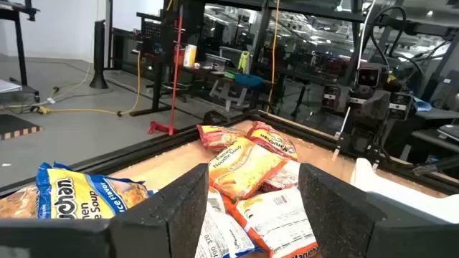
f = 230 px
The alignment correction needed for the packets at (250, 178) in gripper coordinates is 2.1cm to the right and 15.2cm down.
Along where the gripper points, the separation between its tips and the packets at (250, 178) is 24.2cm.
